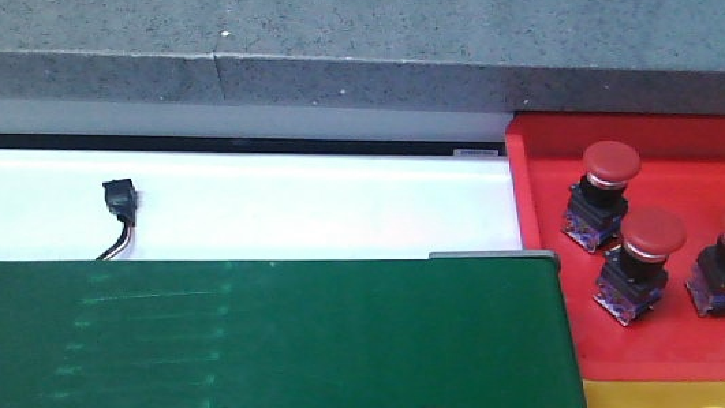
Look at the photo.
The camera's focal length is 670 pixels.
Q: A puck slides from the red button located at column 654, row 234 horizontally toward the right border of the image. Will it go over the image's central vertical line?
Options: yes | no
A: no
Q: Viewed upside down, would the red button located at column 654, row 234 look higher in the photo than the red-capped button located at column 612, row 161?
Options: no | yes
A: yes
